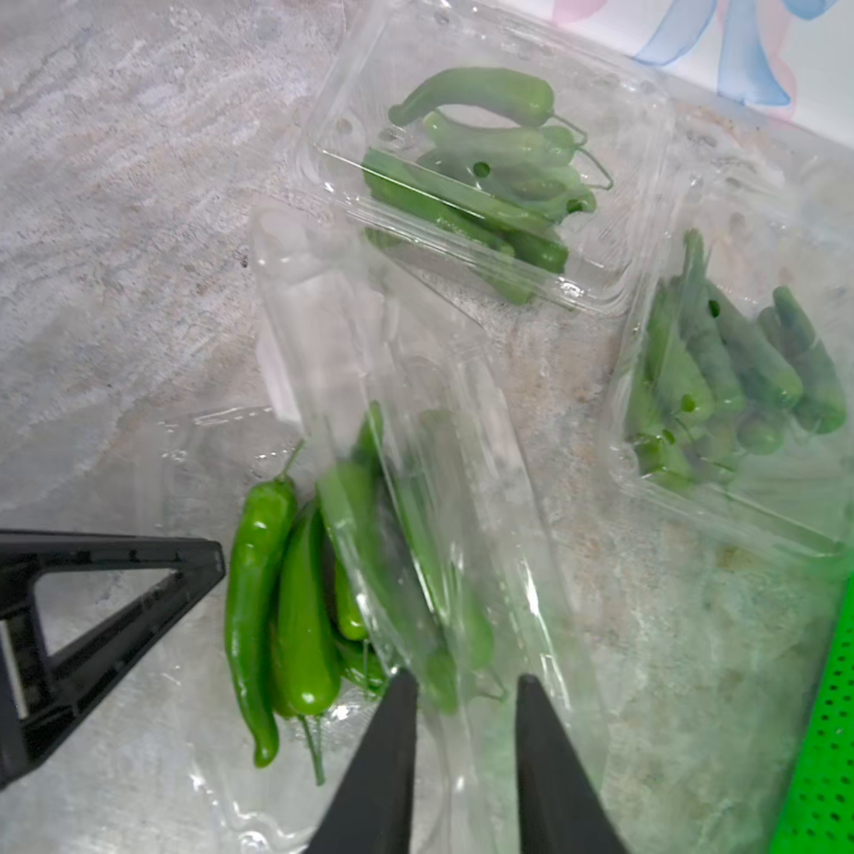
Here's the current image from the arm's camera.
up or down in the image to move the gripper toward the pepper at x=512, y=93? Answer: up
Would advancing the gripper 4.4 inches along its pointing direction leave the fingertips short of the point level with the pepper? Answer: yes
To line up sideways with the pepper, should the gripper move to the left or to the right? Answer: right
